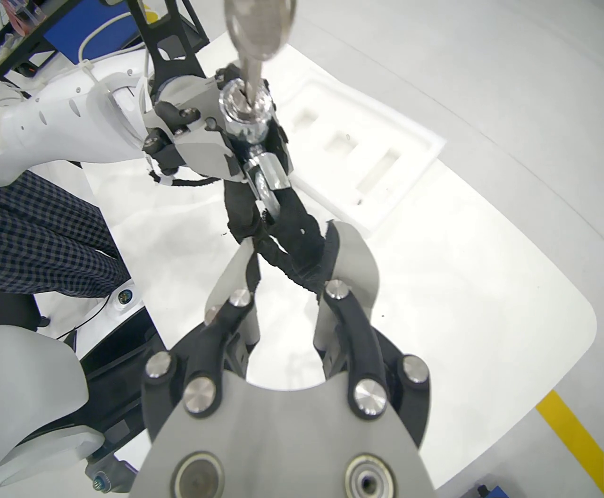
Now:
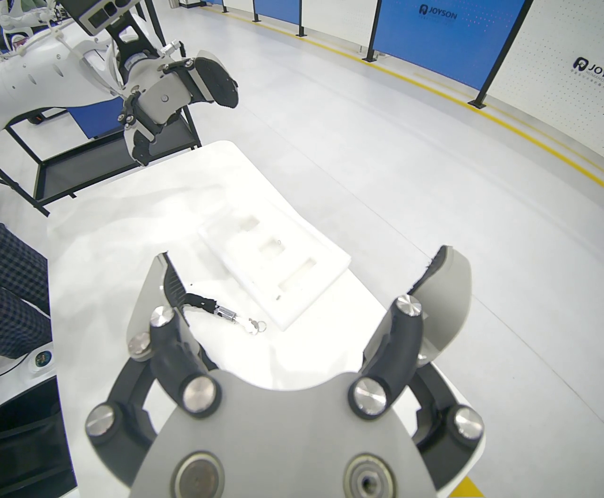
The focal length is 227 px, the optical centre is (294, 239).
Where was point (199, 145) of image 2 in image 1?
[207, 42]
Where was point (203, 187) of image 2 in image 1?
hidden
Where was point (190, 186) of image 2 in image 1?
hidden
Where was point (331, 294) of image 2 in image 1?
[419, 191]
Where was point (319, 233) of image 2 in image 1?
[397, 118]
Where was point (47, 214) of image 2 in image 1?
[79, 163]
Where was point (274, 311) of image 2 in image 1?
[359, 217]
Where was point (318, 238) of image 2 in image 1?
[397, 124]
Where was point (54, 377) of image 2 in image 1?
[142, 309]
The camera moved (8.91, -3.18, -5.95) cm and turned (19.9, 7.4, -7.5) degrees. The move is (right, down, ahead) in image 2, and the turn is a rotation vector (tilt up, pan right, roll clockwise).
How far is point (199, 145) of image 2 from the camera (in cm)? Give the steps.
In image 1: (207, 42)
Lens distortion: too large to triangulate
Depth by eye: about 114.5 cm
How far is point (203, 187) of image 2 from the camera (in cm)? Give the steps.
In image 1: hidden, so can't triangulate
Depth by eye: about 65.0 cm
